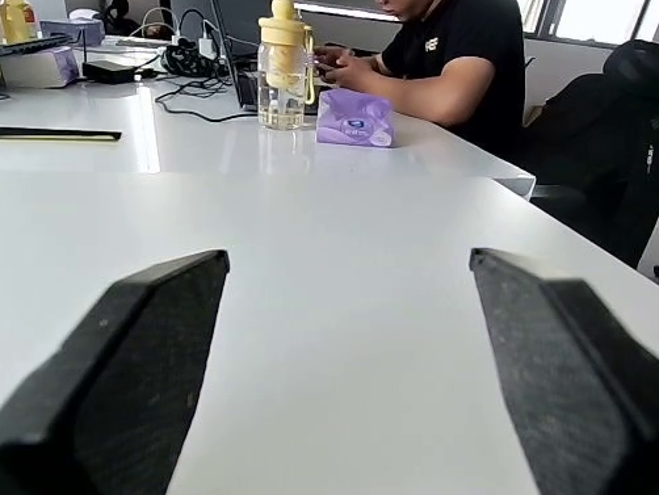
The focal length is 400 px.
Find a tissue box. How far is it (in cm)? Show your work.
Position in the image: (353, 118)
Endpoints: (318, 115), (389, 120)
Apparent size = sqrt((389 - 318)^2 + (120 - 115)^2) = 71 px
True size ≈ 10.7 cm
Depth = focal length * true size / apparent size = 400 * 10.7 / 71 = 60.3 cm
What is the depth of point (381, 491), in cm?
15.8
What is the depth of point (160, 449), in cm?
7.1
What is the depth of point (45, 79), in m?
0.694
